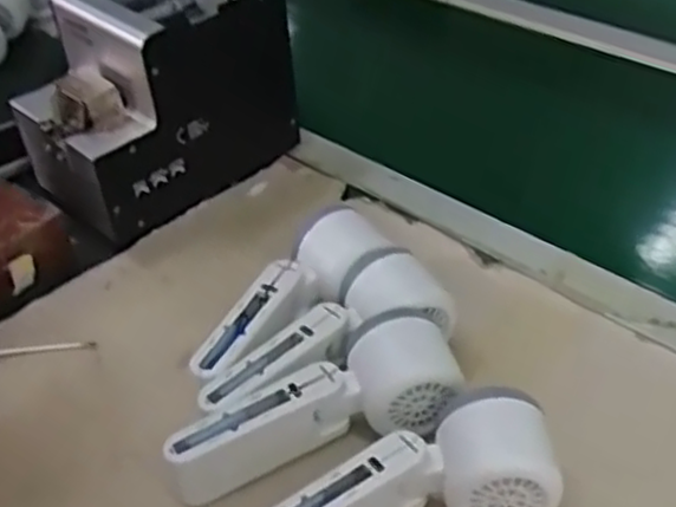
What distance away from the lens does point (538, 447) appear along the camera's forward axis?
40.4 centimetres

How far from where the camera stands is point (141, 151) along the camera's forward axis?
580 mm

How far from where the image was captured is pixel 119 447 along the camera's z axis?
455mm

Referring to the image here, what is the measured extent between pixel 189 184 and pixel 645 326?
0.333m

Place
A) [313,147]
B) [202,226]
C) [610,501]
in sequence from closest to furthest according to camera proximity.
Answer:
[610,501]
[202,226]
[313,147]

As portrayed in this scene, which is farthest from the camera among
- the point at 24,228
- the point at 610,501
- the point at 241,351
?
the point at 24,228

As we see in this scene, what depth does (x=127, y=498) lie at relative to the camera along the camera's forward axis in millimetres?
443

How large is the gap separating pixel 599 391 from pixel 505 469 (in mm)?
118

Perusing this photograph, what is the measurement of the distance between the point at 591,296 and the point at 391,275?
14.5 centimetres

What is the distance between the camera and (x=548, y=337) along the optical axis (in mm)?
520

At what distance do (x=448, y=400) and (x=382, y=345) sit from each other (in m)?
0.049

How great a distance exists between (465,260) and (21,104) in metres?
0.333

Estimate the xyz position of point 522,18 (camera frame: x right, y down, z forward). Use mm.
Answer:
(193, -244, 899)

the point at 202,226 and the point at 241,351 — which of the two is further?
the point at 202,226

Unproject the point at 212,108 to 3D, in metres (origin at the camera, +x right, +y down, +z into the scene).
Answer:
(-0.089, -0.103, 0.607)

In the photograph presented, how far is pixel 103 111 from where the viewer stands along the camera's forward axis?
1.951ft

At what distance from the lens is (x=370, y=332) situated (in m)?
0.474

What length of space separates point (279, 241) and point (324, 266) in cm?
6.6

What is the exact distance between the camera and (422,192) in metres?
0.652

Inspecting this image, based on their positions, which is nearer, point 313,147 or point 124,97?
point 124,97

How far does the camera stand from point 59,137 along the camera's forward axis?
23.77 inches

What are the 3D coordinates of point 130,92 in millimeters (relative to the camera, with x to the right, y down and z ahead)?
(-145, -112, 597)

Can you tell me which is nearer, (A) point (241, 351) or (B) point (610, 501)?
(B) point (610, 501)
